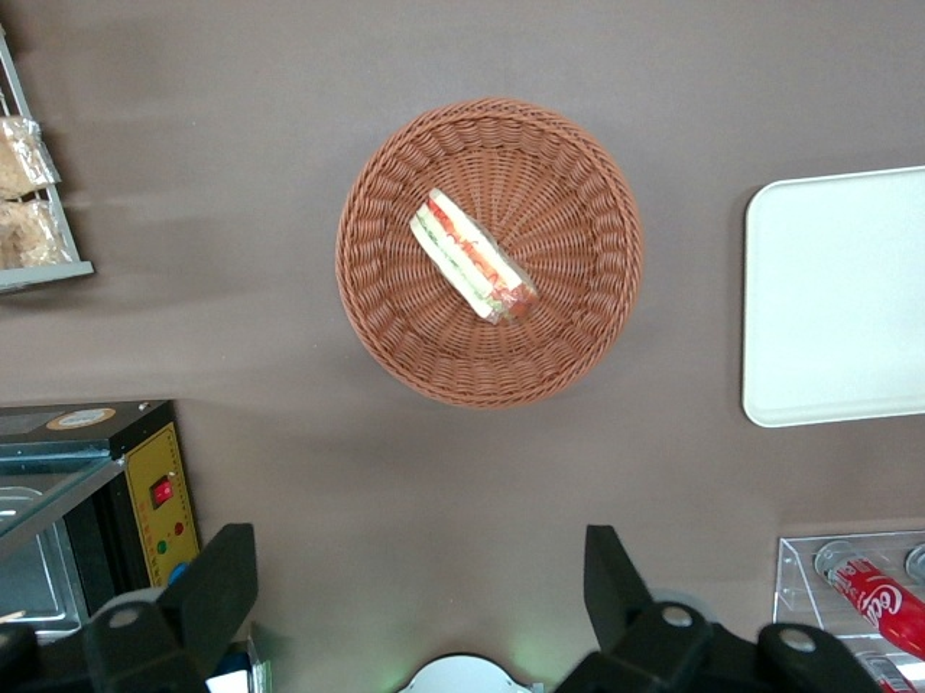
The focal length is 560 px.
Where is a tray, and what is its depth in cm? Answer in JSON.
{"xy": [833, 241], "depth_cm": 57.8}
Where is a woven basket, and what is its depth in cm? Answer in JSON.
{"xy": [515, 165], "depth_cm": 55.0}
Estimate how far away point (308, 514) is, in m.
0.665
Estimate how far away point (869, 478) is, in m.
0.645
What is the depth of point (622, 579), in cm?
11.8
